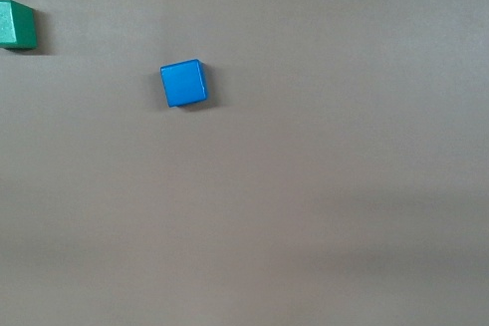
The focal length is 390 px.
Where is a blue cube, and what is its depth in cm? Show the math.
Location: (184, 79)
Edge pixels: (180, 63), (189, 103)
Size in the image = sqrt((189 - 180)^2 + (103 - 63)^2) = 41 px
Actual size ≈ 4.9 cm
Distance from the camera = focal length * actual size / size in the image = 390 * 4.9 / 41 = 46.6 cm
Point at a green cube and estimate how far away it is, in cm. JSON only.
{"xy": [5, 22], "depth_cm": 46.5}
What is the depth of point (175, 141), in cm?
55.5
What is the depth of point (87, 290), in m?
0.639
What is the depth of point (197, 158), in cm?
56.1
